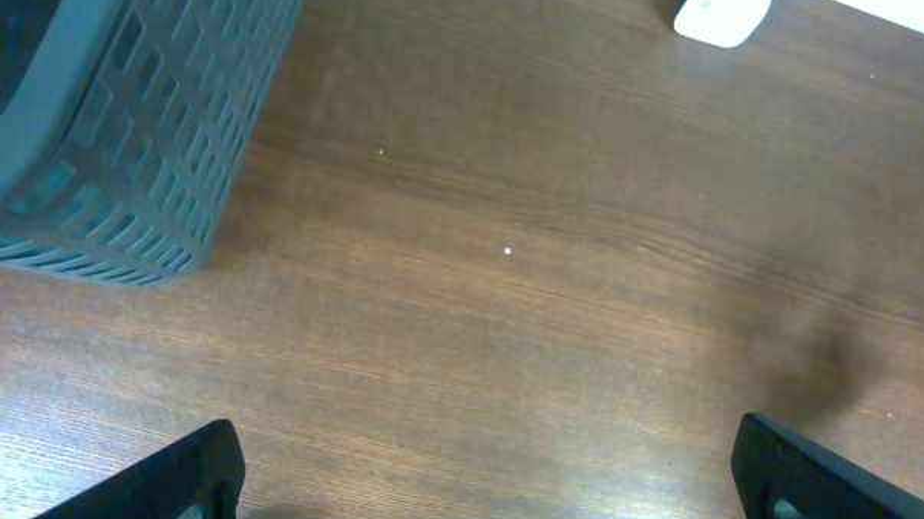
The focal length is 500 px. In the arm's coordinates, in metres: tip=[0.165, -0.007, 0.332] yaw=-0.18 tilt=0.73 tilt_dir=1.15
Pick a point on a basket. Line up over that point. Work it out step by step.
Basket: at (131, 107)
Where the gripper would land: (406, 406)
Gap right in the image ≈ -0.150 m
Gap up in the image ≈ 0.144 m
Image right, in the arm's axes = (cos(yaw), sin(yaw)) = (cos(-0.18), sin(-0.18)) = (0.984, -0.179)
Image up, in the arm's axes = (-sin(yaw), cos(yaw)) = (0.179, 0.984)
Move = gap right * image right + gap up * image up = -0.150 * (0.984, -0.179) + 0.144 * (0.179, 0.984) = (-0.122, 0.169) m
Target = tip + move = (0.165, -0.007) + (-0.122, 0.169) = (0.043, 0.162) m
Distance to move = sqrt((-0.122)^2 + 0.169^2) = 0.208 m
Lined up before the move (within 0.02 m)? 0.208 >= 0.02, so no
